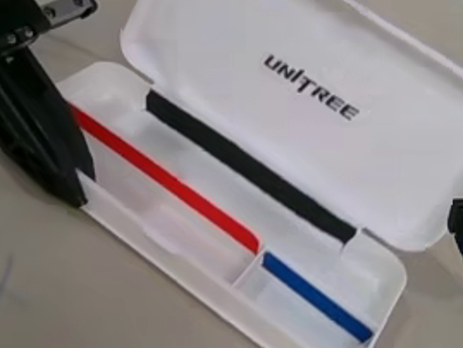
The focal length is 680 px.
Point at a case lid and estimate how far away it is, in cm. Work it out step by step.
Pixel: (377, 126)
Endpoints: (264, 163), (363, 8)
Size in the image = sqrt((363 - 264)^2 + (163 - 8)^2) = 184 px
Real size ≈ 8.9 cm
Distance = focal length * real size / size in the image = 680 * 8.9 / 184 = 32.9 cm
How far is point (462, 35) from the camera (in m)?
0.660
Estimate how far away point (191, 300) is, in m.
0.283
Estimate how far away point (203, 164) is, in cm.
35.7
